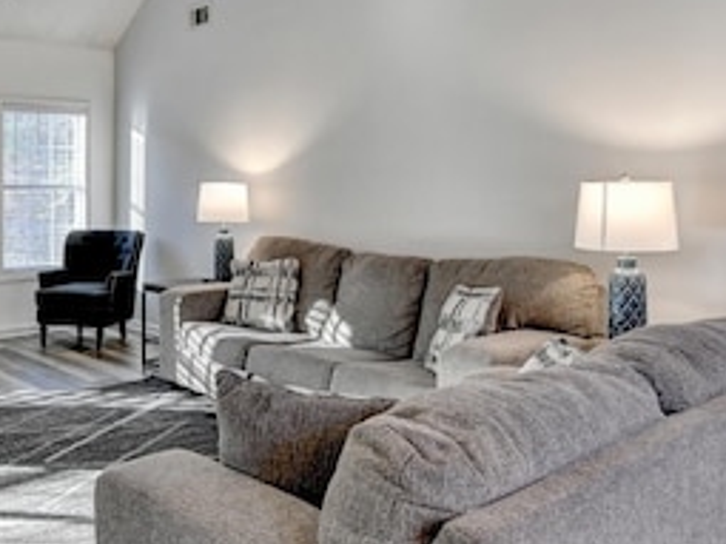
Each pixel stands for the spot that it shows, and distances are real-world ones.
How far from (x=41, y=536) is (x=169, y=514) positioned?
1.55m

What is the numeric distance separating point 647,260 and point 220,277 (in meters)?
2.75

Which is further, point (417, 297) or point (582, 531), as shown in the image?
point (417, 297)

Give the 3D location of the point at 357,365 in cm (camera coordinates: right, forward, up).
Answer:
(-6, 397, -43)

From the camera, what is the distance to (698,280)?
388 cm

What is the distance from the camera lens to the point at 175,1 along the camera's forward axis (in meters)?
6.29

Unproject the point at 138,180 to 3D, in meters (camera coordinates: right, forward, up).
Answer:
(-2.02, 6.81, 0.81)

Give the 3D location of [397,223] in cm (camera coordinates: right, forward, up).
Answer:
(16, 491, 31)

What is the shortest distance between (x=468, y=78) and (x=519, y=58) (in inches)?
12.2

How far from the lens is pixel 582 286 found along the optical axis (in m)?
3.96

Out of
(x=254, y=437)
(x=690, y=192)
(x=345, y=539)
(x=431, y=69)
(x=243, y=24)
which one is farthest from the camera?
(x=243, y=24)

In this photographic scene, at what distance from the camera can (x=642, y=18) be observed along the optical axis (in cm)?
390

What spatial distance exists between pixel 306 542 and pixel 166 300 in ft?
12.2

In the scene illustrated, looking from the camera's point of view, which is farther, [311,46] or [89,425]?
[311,46]

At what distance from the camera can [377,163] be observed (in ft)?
16.3

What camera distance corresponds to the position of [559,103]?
4.20 metres

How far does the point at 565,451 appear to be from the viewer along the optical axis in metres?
1.59

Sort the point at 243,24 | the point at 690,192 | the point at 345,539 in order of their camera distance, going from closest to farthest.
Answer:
the point at 345,539, the point at 690,192, the point at 243,24

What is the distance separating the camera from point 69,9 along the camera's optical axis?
248 inches

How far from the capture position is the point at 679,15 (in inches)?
149

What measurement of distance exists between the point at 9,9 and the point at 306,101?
2794 millimetres

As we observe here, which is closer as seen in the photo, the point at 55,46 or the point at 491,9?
the point at 491,9

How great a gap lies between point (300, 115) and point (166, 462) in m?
3.77
